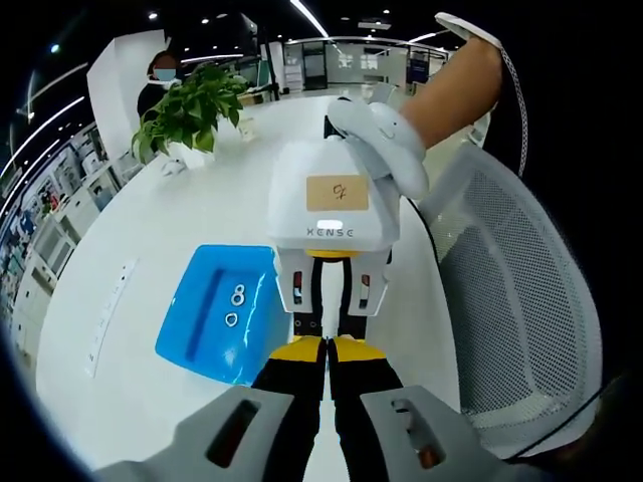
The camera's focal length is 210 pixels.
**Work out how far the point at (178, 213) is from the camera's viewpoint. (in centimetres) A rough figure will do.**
The camera is 42 centimetres from the point at (178, 213).

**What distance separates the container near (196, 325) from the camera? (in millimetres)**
The camera is 231 millimetres from the container near (196, 325).

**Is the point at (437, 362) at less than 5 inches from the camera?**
No

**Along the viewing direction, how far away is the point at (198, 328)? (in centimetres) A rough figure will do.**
The point at (198, 328) sits about 23 centimetres away.

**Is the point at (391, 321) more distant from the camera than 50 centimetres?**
No

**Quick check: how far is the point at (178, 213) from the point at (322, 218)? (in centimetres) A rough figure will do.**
The distance is about 49 centimetres.

